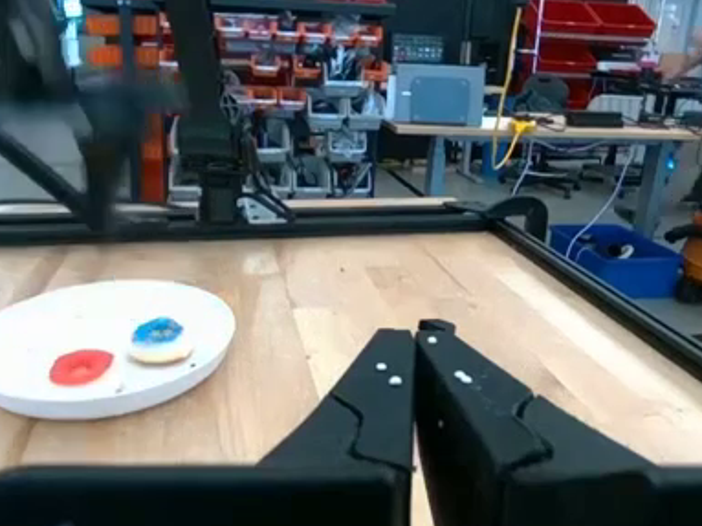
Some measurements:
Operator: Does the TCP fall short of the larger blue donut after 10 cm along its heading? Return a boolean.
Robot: True
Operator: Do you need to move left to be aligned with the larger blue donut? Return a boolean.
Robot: True
